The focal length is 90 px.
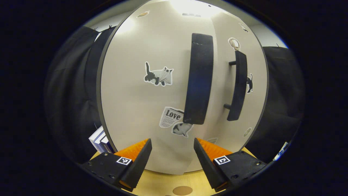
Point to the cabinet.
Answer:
(130, 103)

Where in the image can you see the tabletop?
(174, 182)

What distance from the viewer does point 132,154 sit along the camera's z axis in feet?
0.262

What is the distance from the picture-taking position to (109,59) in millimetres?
142

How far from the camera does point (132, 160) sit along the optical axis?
6.7 cm
